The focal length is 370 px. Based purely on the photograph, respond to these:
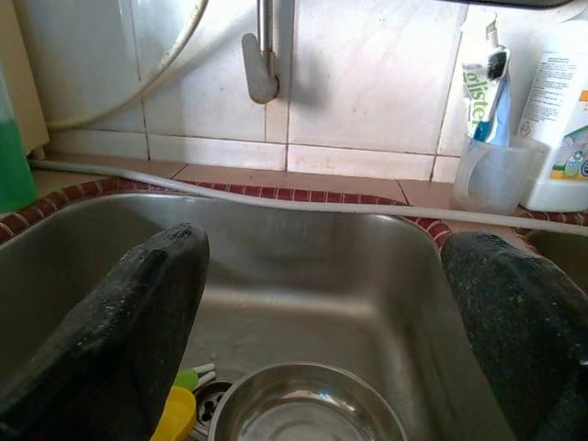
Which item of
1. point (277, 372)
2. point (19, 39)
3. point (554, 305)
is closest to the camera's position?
point (554, 305)

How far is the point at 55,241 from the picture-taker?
0.39m

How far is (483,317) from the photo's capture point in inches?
3.17

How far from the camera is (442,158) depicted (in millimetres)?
487

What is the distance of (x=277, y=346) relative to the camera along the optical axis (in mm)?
428

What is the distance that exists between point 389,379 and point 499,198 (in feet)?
0.73

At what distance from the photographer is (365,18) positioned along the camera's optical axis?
427 millimetres

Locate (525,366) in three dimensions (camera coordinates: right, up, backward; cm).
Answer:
(4.2, -2.7, -6.7)

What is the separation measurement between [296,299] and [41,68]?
440 millimetres

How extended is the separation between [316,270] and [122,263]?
0.40 metres

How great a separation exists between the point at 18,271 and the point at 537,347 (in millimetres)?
408

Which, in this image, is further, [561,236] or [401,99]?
[401,99]

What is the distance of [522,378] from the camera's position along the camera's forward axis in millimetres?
68

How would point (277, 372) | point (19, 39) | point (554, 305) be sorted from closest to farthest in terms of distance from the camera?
point (554, 305) → point (277, 372) → point (19, 39)

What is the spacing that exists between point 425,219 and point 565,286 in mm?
346

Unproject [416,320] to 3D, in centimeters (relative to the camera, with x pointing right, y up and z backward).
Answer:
(12.8, -10.8, -38.5)

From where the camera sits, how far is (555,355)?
60mm

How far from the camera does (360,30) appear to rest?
432 mm

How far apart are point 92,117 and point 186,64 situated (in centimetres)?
14.7

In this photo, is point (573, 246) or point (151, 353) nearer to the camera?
point (151, 353)

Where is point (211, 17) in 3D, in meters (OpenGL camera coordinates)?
(-0.097, 0.234, -0.434)

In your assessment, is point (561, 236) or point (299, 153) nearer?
point (561, 236)

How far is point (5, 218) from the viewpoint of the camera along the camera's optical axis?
34.2 centimetres
